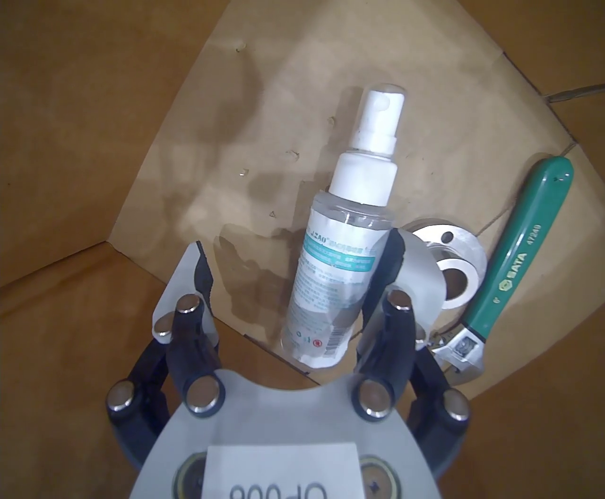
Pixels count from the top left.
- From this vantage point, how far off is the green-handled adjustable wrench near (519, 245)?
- 11.6 centimetres
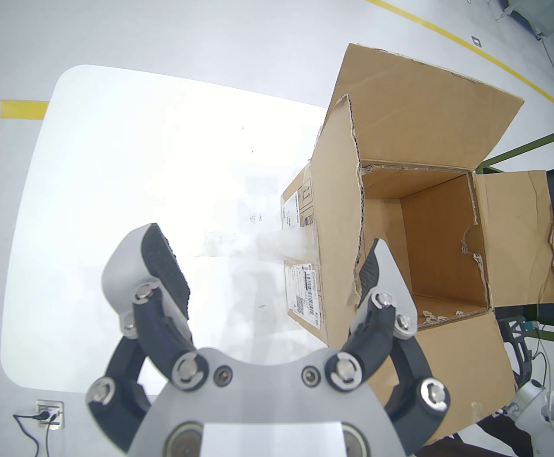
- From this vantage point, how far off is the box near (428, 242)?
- 42.4 centimetres
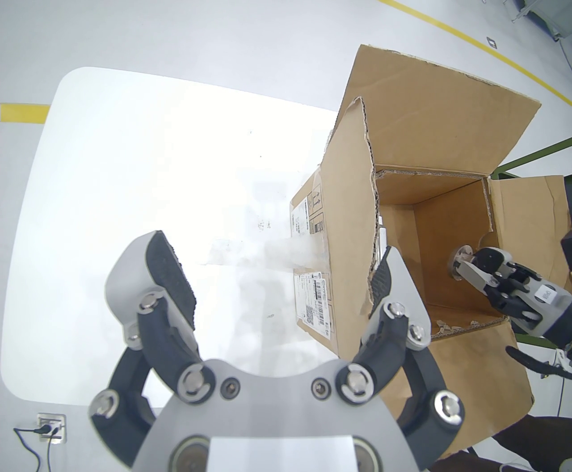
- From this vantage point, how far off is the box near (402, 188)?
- 36.8 centimetres
